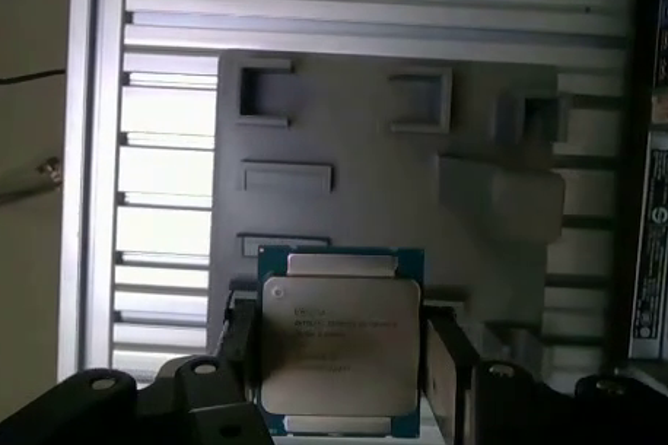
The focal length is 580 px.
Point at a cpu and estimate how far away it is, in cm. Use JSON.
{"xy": [340, 342], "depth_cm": 15.5}
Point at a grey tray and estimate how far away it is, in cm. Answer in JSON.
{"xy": [482, 129], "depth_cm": 36.9}
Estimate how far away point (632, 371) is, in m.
0.356
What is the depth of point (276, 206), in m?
0.371
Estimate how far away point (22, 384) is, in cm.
125.6
